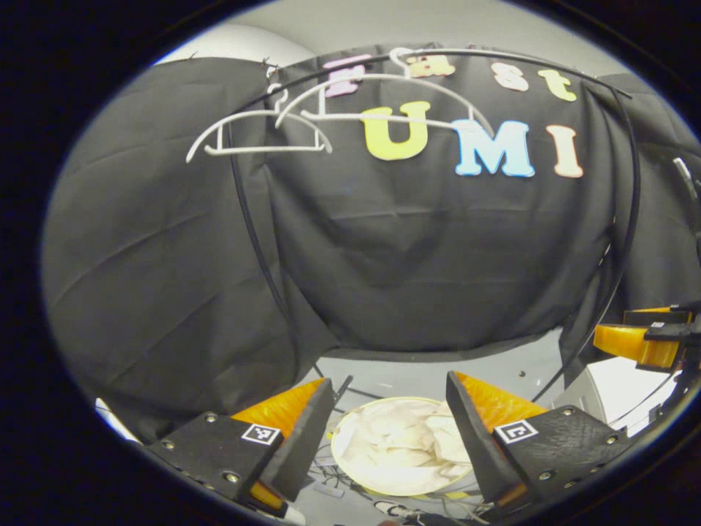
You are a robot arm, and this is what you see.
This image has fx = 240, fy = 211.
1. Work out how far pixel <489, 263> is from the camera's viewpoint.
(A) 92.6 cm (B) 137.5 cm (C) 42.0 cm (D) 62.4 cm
(A) 92.6 cm
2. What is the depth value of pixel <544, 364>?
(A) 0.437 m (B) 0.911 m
(B) 0.911 m
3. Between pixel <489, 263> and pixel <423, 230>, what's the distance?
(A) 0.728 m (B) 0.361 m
(B) 0.361 m
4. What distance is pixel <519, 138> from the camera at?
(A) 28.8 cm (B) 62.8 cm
(B) 62.8 cm
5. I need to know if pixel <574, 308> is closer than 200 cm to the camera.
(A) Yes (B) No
(A) Yes
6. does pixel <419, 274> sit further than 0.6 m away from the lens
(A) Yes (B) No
(A) Yes
